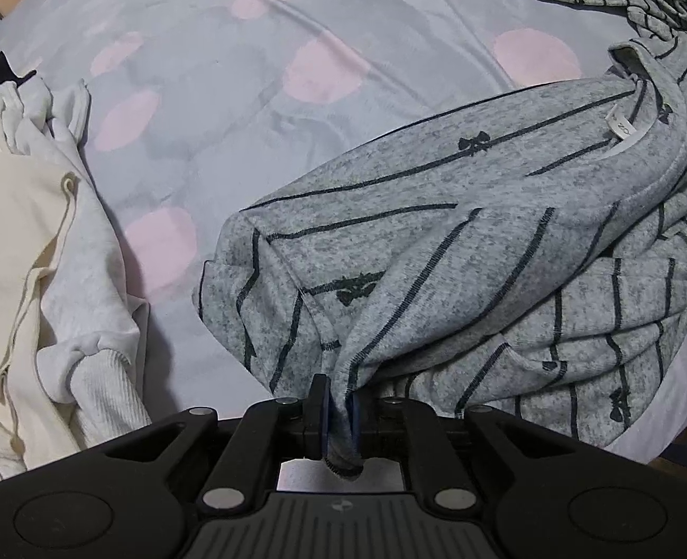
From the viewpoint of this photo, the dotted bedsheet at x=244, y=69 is 25.2 centimeters away.
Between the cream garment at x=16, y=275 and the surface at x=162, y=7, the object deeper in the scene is the surface at x=162, y=7.
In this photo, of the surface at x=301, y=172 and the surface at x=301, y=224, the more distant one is the surface at x=301, y=172.
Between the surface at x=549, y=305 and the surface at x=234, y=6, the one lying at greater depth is the surface at x=234, y=6.
